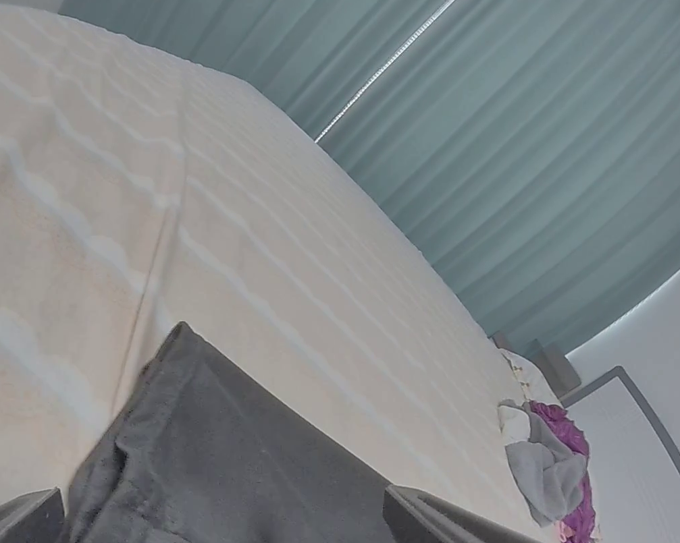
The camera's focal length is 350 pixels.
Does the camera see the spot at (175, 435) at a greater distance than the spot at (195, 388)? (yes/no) No
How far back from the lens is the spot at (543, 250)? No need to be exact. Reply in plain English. The camera depth at the spot at (543, 250) is 169 centimetres.
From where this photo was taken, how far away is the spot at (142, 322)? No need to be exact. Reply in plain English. Relative to the camera, the spot at (142, 322) sits at a depth of 15 centimetres.
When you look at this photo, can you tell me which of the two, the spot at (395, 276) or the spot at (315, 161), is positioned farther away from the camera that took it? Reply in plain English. Between the spot at (315, 161) and the spot at (395, 276), the one that lies farther from the camera is the spot at (315, 161).
